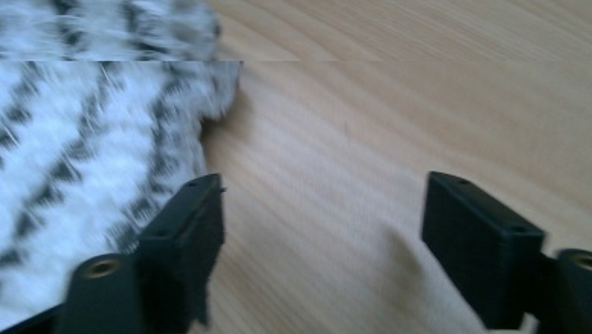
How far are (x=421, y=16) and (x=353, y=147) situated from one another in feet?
0.274

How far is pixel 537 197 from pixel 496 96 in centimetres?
4.5

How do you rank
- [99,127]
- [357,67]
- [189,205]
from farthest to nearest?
1. [357,67]
2. [99,127]
3. [189,205]

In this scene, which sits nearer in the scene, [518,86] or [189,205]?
[189,205]

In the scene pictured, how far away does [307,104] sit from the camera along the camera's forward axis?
0.433 feet

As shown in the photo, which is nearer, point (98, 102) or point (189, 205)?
point (189, 205)

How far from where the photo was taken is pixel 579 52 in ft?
0.485

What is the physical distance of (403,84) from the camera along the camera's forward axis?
13.8 centimetres

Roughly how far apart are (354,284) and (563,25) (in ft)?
0.526

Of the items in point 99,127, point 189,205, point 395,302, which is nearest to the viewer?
point 189,205

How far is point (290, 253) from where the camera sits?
10.4 centimetres

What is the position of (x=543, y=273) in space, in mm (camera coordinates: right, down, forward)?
(48, 21, 63)

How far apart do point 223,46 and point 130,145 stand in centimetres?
6.1

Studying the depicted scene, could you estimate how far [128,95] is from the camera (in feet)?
0.398

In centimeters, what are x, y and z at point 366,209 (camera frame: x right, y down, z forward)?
(2.4, 1.4, 11.1)

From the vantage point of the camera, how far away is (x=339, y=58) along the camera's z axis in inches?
5.68

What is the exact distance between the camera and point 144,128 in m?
0.111

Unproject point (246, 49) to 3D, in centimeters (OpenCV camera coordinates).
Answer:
(-2.2, -5.2, 14.6)

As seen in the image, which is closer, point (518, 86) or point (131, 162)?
point (131, 162)

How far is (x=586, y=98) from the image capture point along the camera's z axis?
0.443 ft

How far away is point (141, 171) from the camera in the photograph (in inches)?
3.92

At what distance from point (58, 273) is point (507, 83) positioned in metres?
0.173

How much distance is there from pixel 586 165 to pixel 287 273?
0.115m
